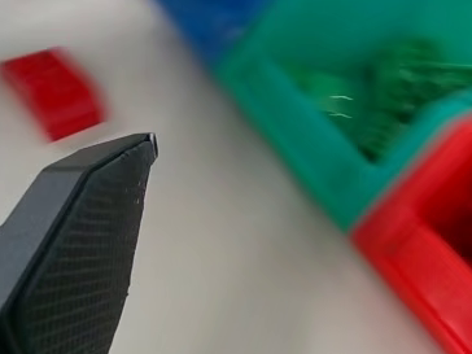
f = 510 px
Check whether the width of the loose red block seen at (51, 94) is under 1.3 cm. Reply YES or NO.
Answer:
NO.
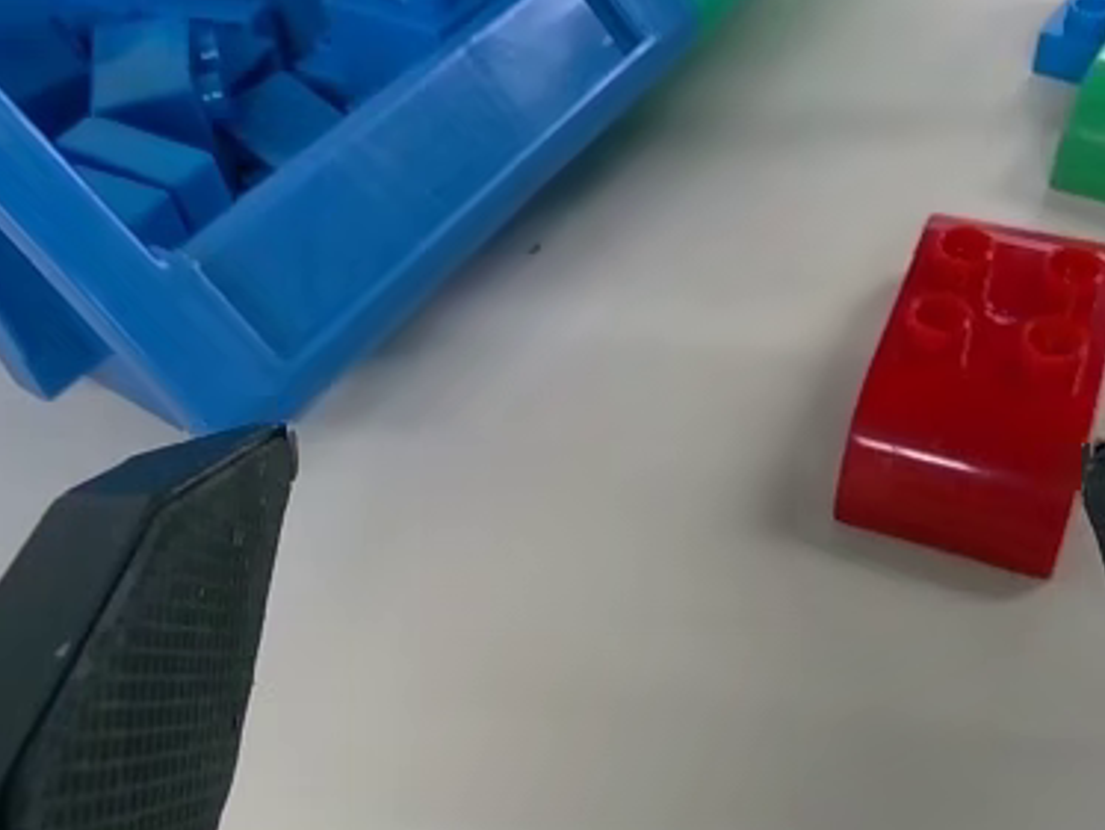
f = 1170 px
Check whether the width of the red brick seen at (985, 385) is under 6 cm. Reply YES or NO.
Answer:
YES.
